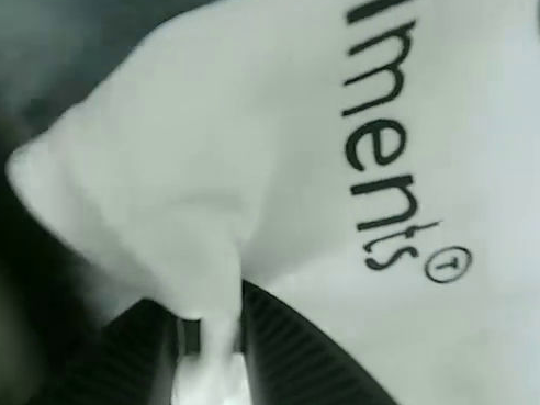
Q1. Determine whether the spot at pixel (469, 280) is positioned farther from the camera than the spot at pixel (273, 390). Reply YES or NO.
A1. YES

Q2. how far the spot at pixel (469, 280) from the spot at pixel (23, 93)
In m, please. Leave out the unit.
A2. 0.137

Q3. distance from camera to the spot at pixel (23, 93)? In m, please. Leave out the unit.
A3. 0.093

